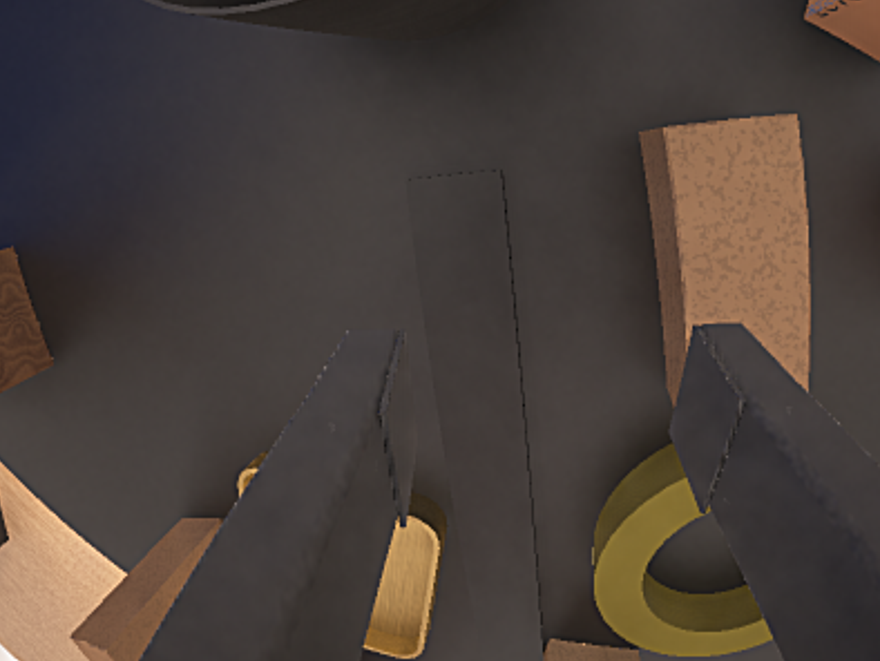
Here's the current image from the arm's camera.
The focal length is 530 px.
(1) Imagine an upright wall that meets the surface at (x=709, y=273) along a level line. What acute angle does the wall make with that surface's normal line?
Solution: 0 degrees
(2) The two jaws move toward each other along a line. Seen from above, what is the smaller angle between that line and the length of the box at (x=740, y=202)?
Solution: 80 degrees
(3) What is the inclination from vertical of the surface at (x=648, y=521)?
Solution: 90 degrees
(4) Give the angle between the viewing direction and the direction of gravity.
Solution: 24 degrees
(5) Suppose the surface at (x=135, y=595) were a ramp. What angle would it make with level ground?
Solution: 90 degrees
